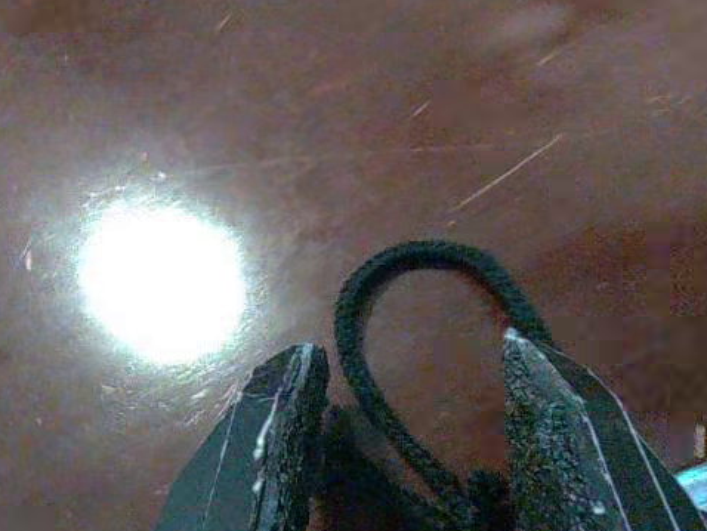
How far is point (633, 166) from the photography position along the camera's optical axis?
145 millimetres

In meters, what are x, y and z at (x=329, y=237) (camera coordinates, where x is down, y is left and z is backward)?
(-0.007, 0.006, -0.140)

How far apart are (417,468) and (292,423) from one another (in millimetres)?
41

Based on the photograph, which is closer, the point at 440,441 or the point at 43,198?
the point at 440,441

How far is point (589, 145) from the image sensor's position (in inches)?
5.83

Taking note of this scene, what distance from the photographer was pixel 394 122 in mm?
154

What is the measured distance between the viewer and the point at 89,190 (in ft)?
0.486

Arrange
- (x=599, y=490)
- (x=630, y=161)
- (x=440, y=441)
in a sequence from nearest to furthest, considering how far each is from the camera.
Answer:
(x=599, y=490)
(x=440, y=441)
(x=630, y=161)

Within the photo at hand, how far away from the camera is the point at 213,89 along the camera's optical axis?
160mm

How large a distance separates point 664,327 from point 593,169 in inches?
1.63

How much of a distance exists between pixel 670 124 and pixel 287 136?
3.75 inches

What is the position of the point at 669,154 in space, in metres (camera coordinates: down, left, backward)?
(-0.027, -0.076, -0.146)

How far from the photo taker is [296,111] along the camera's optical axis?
0.156 meters

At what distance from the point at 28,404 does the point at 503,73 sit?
13.9cm

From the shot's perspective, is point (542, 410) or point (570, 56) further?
point (570, 56)

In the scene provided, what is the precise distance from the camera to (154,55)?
0.166 meters

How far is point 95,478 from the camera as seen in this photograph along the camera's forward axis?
0.117 m

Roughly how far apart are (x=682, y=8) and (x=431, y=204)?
0.092 m

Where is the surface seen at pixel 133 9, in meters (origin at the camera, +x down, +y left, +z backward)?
(-0.074, 0.063, -0.173)

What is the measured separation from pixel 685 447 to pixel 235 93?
13.4 centimetres

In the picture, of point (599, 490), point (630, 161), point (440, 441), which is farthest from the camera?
point (630, 161)

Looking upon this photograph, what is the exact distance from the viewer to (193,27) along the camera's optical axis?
0.556ft

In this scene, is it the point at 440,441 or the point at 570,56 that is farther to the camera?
the point at 570,56
